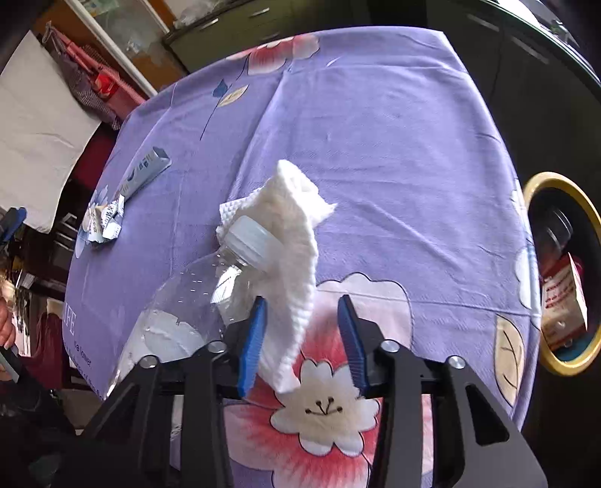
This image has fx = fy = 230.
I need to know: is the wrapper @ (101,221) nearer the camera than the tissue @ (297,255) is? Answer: No.
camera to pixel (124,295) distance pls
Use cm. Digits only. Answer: 19.0
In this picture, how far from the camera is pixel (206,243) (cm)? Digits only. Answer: 17.5
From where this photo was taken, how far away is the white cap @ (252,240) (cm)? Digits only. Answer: 11.2
